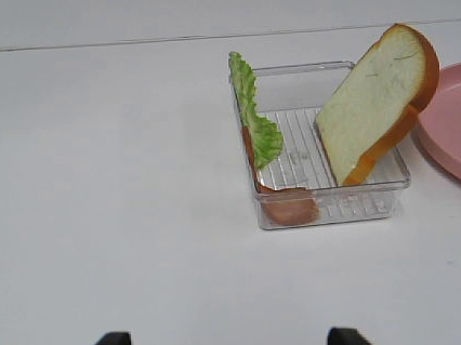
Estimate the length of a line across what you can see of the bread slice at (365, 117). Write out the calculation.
True size ≈ 13.3 cm
Edge pixels: (330, 161), (427, 42)
Apparent size = √((427 - 330)² + (161 - 42)²) = 154 px
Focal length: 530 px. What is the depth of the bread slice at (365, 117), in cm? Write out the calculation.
Depth = focal length · true size / apparent size = 530 · 13.3 / 154 = 45.8 cm
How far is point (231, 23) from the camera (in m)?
0.726
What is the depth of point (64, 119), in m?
0.594
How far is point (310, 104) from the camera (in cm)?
59.7
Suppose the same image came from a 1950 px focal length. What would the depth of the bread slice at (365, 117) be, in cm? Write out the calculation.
Depth = focal length · true size / apparent size = 1950 · 13.3 / 154 = 168.4 cm
